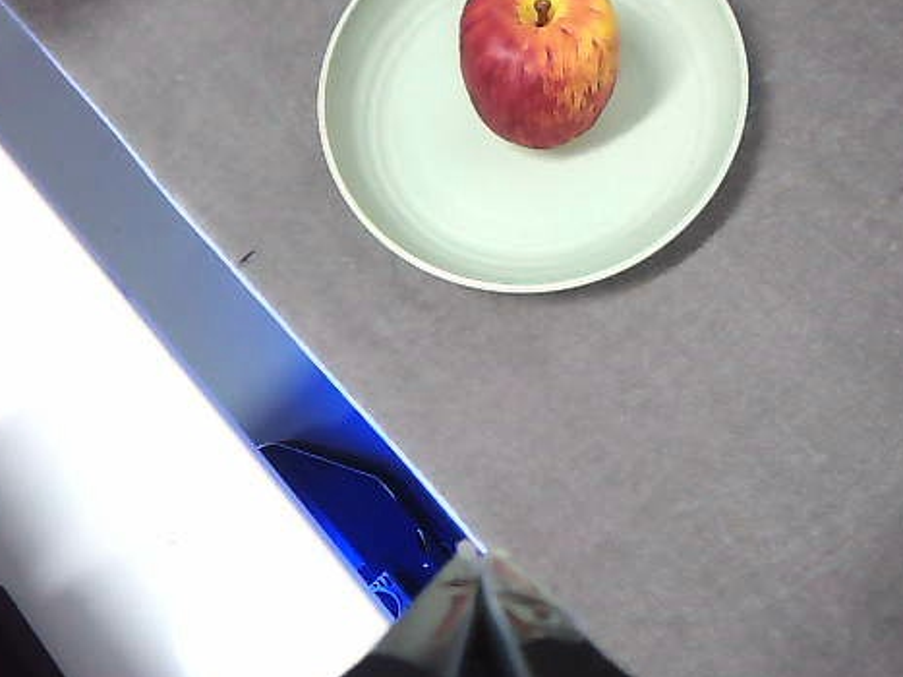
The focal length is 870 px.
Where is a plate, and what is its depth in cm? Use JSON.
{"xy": [486, 213], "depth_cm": 42.2}
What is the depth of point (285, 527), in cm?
39.5
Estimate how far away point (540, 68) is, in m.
0.363
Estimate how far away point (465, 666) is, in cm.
10.9
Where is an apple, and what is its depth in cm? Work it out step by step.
Position in the image: (536, 39)
Edge pixels: (461, 53), (617, 53)
Span in the image = 617 − 461 = 156 px
Real span ≈ 6.7 cm
Distance = focal length × real span / span in the image = 870 × 6.7 / 156 = 37.4 cm
